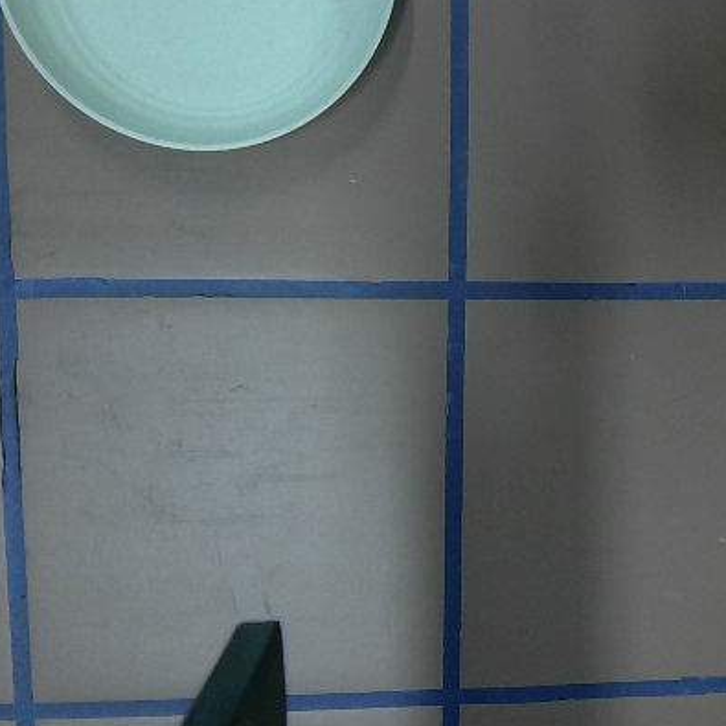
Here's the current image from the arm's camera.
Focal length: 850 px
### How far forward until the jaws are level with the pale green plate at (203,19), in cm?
Approximately 30.5 cm.

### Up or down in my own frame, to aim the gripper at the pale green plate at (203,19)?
Up.

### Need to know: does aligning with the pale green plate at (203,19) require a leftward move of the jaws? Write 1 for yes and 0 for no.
1

